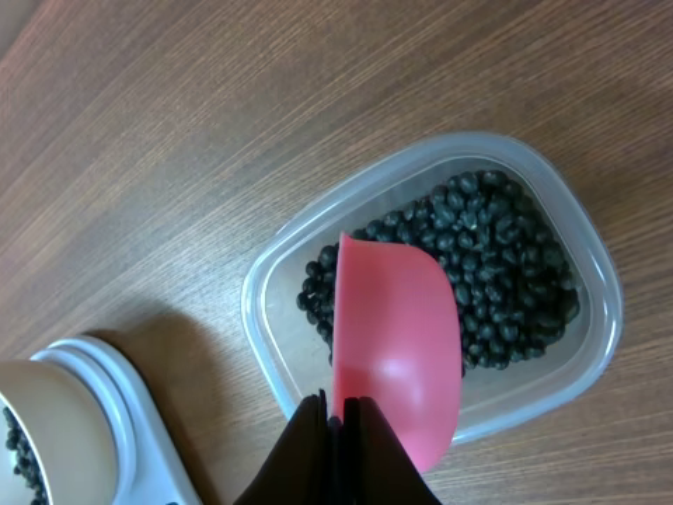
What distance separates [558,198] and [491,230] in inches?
1.90

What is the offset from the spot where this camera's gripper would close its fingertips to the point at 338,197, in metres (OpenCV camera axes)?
(0.000, -0.059, 0.107)

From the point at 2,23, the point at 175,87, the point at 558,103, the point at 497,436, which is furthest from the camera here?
the point at 2,23

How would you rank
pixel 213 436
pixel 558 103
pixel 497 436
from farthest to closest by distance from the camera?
pixel 213 436, pixel 497 436, pixel 558 103

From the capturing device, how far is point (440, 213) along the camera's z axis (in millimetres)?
223

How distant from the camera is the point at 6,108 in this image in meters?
0.415

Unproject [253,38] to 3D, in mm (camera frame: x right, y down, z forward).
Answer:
(-54, -138, 293)

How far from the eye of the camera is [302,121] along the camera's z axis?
285 mm

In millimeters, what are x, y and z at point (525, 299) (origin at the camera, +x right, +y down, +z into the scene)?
(84, 21, 201)

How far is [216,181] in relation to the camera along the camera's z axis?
0.320 m

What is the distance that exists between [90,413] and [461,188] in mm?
302

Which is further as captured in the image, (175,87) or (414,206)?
(175,87)

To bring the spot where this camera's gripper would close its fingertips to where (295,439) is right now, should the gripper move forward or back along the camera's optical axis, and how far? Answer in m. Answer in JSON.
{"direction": "back", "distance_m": 0.023}

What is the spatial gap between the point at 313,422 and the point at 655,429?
0.223 metres

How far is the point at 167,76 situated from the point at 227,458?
28.8 centimetres

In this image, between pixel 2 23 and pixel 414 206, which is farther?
pixel 2 23

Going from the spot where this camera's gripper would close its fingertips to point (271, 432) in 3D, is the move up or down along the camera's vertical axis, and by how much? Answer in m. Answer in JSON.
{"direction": "down", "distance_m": 0.095}

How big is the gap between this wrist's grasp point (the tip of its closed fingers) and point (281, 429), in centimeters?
24.9

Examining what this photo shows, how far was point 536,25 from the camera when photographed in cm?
22.2

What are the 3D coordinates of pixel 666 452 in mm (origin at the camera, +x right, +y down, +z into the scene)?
(163, 98, 220)

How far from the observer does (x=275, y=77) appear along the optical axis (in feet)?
0.949

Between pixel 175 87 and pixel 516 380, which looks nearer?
pixel 516 380

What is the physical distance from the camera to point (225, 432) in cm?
34.7

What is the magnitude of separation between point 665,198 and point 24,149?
0.486 metres

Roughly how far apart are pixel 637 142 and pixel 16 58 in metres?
0.480

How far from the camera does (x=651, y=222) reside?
0.693ft

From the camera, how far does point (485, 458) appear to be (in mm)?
261
